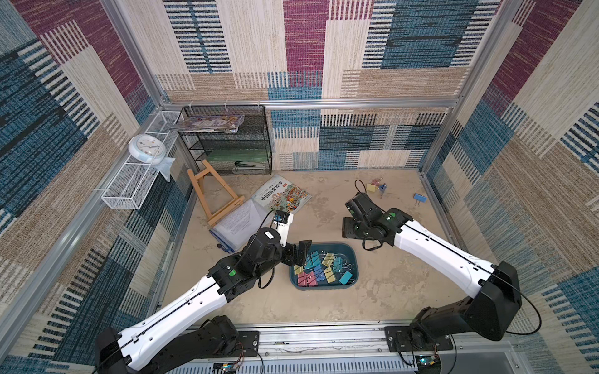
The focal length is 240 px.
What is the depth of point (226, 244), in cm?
95.4
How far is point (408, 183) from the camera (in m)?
1.177
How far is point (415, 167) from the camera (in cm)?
126.0
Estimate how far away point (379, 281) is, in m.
0.873
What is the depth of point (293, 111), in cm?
100.2
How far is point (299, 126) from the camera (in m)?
1.065
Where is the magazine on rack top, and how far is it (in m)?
(229, 124), 0.884 m
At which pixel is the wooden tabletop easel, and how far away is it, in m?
(211, 220), 0.993 m
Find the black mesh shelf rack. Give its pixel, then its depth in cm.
(245, 151), 110.5 cm
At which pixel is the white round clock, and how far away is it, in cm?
(153, 150), 77.2 cm
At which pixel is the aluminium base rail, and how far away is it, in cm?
(330, 347), 74.0 cm
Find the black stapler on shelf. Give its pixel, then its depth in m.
(238, 164), 1.124 m
